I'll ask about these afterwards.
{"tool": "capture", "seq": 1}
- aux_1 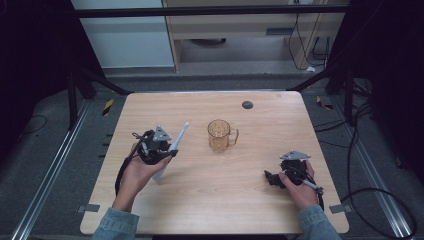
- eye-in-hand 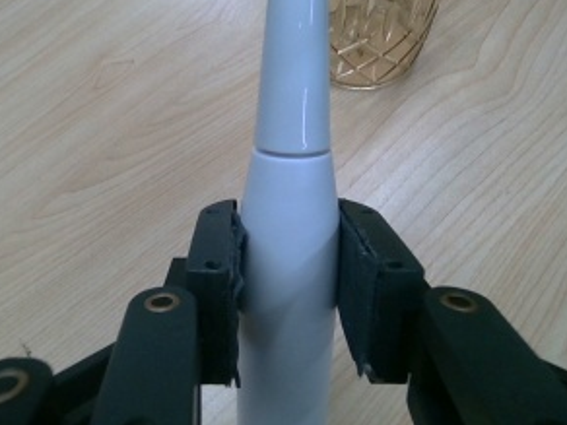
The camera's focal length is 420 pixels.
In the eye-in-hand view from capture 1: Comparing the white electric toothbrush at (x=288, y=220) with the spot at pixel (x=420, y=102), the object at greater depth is the spot at pixel (x=420, y=102).
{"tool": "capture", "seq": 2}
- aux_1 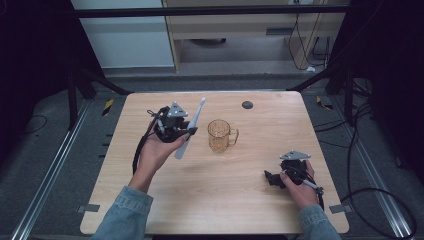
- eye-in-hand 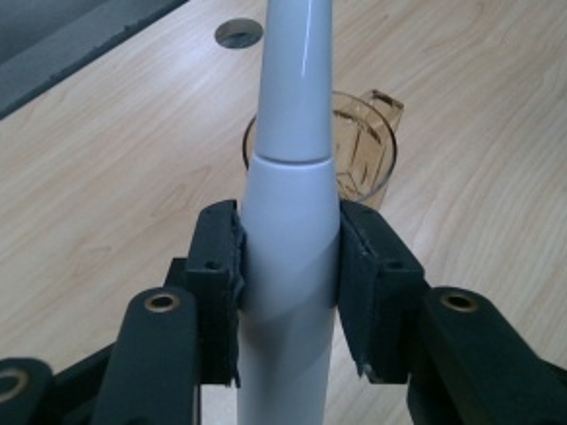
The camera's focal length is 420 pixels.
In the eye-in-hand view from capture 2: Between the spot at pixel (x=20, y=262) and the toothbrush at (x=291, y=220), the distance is 28.5 cm.
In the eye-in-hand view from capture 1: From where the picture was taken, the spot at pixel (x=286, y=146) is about 8.3 cm away.
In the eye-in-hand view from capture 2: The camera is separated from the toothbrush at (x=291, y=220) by 8.6 cm.
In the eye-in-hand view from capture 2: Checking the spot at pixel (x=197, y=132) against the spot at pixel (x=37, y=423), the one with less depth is the spot at pixel (x=37, y=423).
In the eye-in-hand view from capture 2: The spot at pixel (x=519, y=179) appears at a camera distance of 32.4 cm.
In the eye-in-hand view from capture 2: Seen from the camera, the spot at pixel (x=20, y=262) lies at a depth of 29.1 cm.
